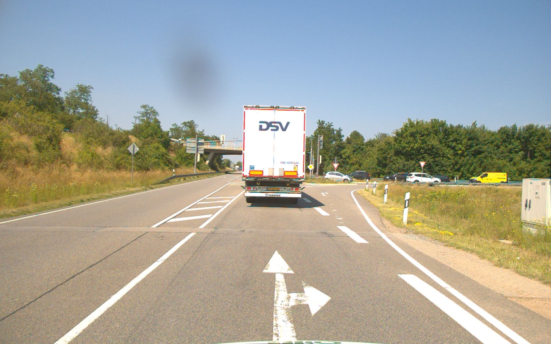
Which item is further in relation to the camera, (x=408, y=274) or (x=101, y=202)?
(x=101, y=202)

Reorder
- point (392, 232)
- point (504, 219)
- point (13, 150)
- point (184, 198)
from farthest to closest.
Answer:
point (13, 150)
point (184, 198)
point (504, 219)
point (392, 232)

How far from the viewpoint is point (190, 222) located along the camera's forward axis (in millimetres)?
12994

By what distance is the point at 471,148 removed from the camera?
76.7m

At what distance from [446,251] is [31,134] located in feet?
112

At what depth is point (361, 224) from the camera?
1363cm

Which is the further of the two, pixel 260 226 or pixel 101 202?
pixel 101 202

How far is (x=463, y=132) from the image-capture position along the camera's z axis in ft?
256

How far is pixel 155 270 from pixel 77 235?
14.1 feet

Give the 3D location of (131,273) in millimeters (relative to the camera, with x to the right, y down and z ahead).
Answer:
(-2134, 1438, 6672)

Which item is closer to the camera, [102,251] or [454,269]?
[454,269]

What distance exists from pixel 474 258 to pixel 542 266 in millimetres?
1122

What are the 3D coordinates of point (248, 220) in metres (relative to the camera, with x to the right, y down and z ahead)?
(-0.94, 1.46, 13.79)

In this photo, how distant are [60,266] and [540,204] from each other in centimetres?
1064

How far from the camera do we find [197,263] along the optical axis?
7424mm

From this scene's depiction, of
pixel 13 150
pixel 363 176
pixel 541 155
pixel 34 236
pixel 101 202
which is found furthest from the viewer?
pixel 541 155

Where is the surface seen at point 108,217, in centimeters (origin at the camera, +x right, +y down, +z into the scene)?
(-527, 140, 1423)

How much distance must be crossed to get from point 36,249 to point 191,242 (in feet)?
9.31

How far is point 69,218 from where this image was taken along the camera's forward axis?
13.6 metres

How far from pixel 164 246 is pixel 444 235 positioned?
664 centimetres

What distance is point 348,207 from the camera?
20.0 meters

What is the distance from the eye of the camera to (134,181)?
3730cm

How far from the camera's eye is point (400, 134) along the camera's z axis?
79.4 metres
